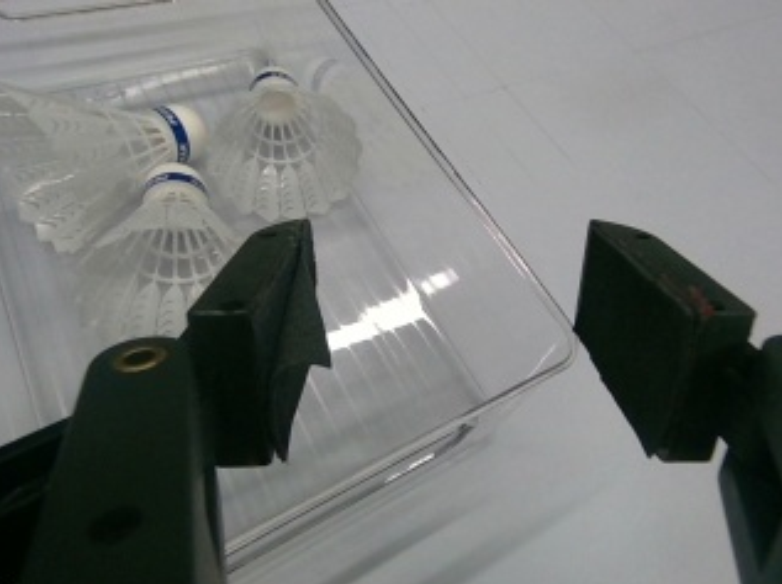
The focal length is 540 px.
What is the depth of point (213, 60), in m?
0.294
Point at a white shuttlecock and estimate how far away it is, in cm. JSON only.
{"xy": [284, 146], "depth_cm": 25.9}
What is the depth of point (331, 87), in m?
0.299
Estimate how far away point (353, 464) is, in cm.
19.7
